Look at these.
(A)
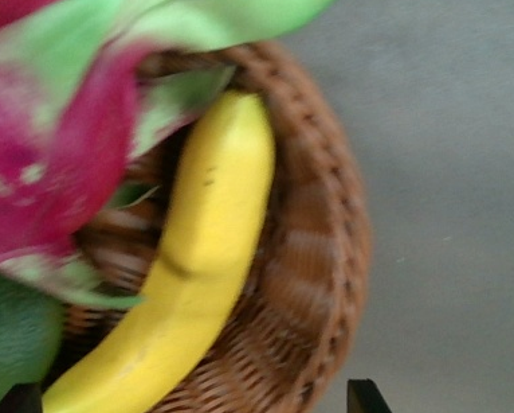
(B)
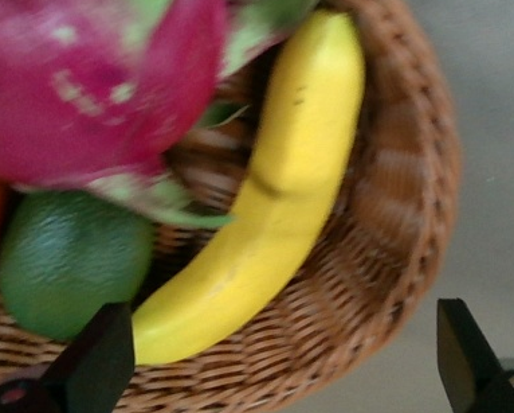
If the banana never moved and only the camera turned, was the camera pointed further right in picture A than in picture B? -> Yes.
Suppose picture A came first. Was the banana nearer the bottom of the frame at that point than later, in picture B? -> Yes.
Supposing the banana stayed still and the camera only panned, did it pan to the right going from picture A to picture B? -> No.
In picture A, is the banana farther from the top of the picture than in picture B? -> Yes.
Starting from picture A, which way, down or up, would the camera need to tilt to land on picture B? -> Down.
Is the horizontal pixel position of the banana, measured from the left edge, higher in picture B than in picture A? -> Yes.
